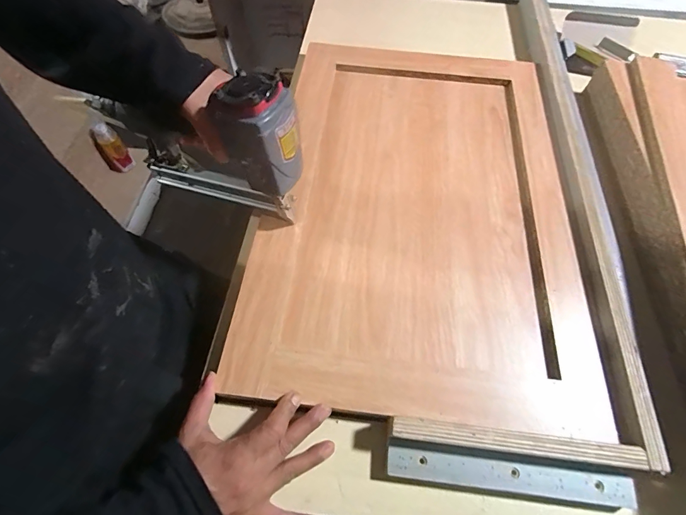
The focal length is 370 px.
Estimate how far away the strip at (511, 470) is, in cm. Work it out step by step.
Endpoints: (387, 457), (636, 495)
Real size ≈ 23.1 cm
Size in pixels = √((636 − 387)² + (495 − 457)²) = 252 px
Distance = focal length × real size ÷ size in pixels = 370 × 23.1 ÷ 252 = 33.9 cm
